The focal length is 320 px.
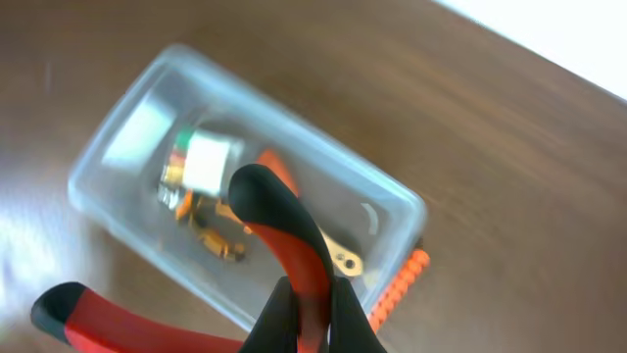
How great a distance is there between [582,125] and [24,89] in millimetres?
772

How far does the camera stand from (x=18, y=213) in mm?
434

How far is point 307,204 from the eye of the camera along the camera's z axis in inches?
15.75

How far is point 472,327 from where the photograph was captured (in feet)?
1.168

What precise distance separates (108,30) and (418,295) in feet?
1.887

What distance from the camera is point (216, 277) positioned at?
39.2cm

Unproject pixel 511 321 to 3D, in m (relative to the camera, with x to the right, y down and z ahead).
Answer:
(0.226, 0.164, 0.354)

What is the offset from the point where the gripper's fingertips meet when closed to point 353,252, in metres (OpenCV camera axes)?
(0.051, 0.058, 0.288)

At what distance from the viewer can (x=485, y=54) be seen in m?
0.418

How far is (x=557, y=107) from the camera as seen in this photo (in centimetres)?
39.6

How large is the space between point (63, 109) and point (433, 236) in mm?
542

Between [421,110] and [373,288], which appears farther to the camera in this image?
[421,110]

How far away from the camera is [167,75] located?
35.9 cm

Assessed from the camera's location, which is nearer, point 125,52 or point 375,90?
point 375,90

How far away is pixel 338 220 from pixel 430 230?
111 millimetres

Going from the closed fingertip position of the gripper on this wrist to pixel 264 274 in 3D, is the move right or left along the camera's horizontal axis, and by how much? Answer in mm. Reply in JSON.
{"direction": "left", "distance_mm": 57}

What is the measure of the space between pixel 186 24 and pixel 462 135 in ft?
1.380

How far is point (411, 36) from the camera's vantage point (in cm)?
43.3

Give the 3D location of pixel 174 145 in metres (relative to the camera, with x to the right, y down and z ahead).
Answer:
(-0.174, -0.038, 0.406)

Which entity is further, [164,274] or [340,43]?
[340,43]

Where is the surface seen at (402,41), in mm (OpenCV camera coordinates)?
(125, -182, 432)

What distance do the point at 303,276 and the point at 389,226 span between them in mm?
324

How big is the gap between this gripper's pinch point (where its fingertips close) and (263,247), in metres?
0.310

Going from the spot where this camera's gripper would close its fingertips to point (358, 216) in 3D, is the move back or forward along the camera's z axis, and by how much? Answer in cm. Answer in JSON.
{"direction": "forward", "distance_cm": 29.7}

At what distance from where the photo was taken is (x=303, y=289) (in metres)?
0.079
